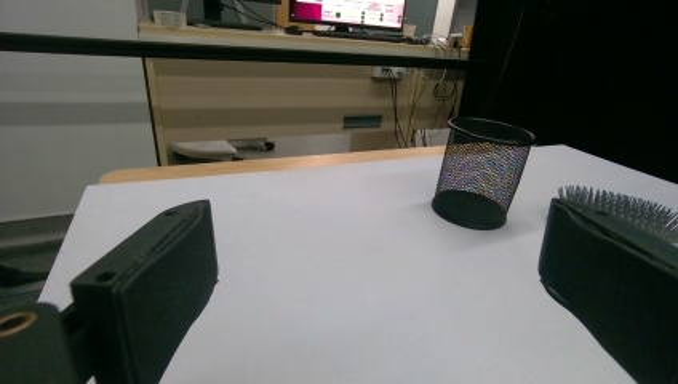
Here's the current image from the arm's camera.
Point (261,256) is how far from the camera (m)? Close to 0.292 m.
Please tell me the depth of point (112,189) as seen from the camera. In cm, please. 37.2 cm.
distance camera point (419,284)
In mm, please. Estimated at 279 mm.
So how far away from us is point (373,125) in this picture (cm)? Looks like 174.0 cm.
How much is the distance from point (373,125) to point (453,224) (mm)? It comes to 1419 mm.
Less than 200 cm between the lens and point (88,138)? yes
